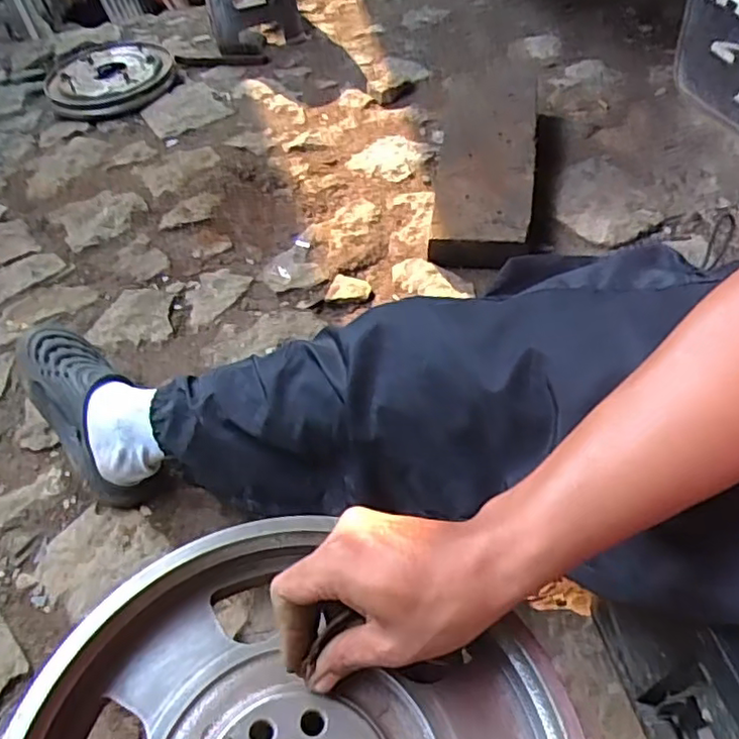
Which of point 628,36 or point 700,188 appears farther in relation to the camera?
point 628,36

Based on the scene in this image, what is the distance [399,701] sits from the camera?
14.90 inches

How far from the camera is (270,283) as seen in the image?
102.1 centimetres

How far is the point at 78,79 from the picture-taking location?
1410 millimetres

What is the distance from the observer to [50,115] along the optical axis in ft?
4.490

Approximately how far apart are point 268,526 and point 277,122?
3.646ft

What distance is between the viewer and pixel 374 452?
550 millimetres

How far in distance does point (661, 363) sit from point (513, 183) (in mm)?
756

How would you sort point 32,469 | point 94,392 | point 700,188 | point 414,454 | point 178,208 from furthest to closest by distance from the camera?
1. point 178,208
2. point 700,188
3. point 32,469
4. point 94,392
5. point 414,454

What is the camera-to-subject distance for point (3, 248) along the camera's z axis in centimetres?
112.8

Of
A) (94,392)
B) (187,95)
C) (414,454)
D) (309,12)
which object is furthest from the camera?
(309,12)

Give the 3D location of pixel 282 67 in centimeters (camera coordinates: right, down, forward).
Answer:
(-20.2, -70.0, 148.1)

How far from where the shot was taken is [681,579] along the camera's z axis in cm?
39.2

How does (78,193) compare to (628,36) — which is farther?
(628,36)

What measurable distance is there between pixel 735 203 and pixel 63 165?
1227 millimetres

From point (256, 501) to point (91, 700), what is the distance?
330mm

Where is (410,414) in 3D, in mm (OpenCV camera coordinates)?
(33, 36, 513)

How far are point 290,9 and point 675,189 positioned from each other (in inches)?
40.24

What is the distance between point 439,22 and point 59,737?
5.338ft

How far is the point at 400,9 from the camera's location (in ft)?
5.422

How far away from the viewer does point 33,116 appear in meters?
1.382

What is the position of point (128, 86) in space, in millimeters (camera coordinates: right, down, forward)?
(-523, -616, 1391)

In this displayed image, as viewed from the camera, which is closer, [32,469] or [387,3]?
[32,469]
